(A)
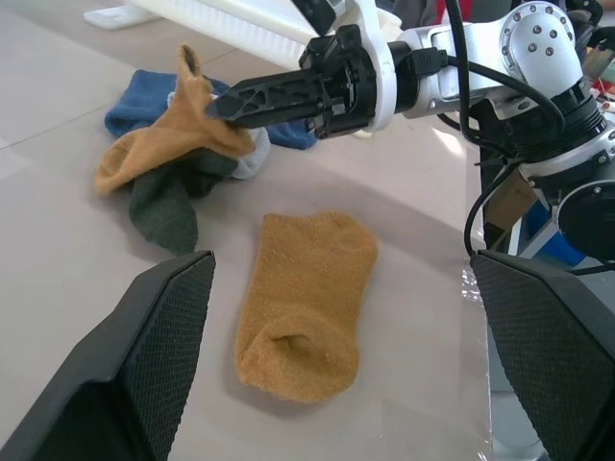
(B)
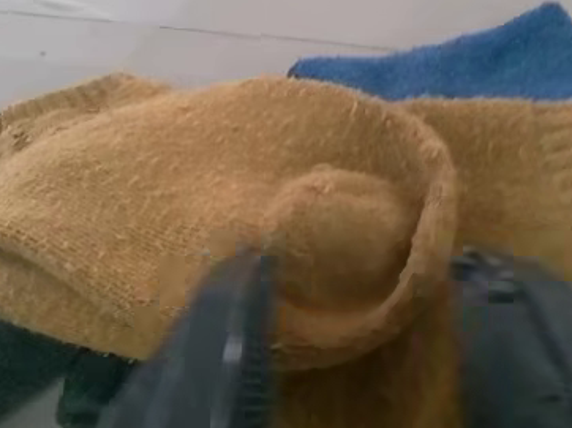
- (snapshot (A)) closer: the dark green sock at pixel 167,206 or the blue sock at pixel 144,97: the dark green sock
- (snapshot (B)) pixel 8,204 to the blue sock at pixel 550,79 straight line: 13.2 cm
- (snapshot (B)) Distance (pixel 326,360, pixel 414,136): 4.5 cm
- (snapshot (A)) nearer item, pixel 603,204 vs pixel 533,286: pixel 533,286
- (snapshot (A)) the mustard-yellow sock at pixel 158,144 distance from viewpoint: 25.9 cm
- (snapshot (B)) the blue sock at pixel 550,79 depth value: 15.7 cm
